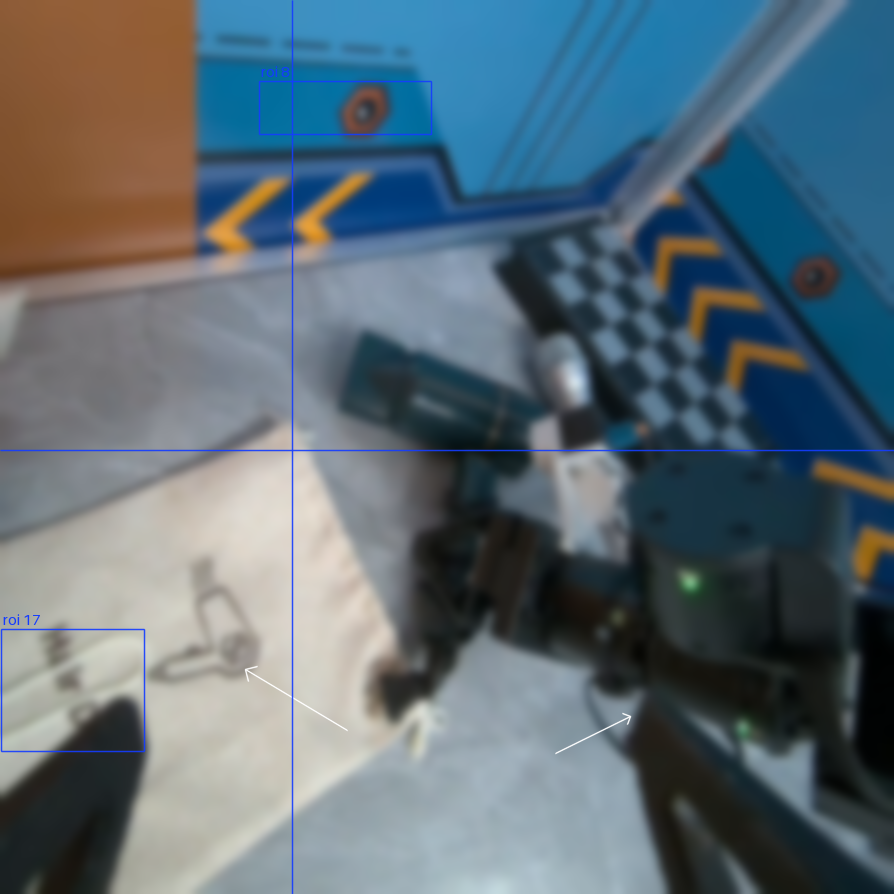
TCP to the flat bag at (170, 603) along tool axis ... 17.3 cm.
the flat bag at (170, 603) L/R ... Left.
